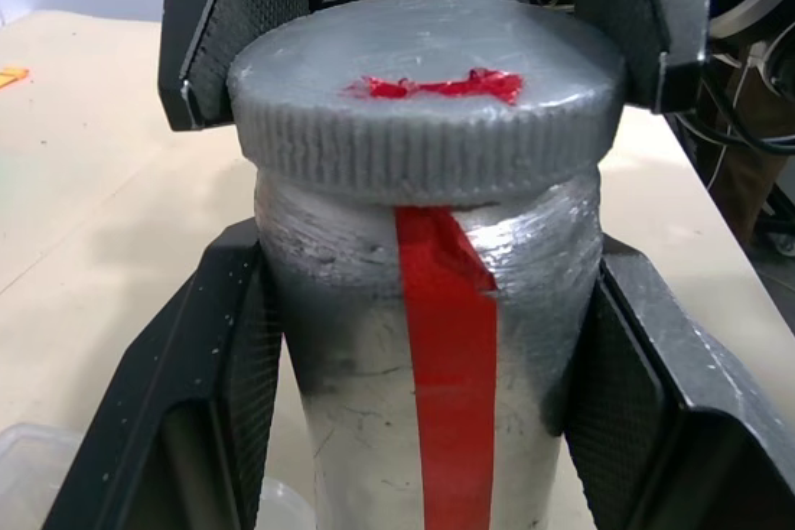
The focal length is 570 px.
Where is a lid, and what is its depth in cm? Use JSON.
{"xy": [427, 114], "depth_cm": 5.6}
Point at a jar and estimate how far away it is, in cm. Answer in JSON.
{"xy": [427, 425], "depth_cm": 7.2}
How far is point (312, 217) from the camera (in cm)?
6.5
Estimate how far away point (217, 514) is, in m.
0.067
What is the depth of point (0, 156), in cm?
43.5
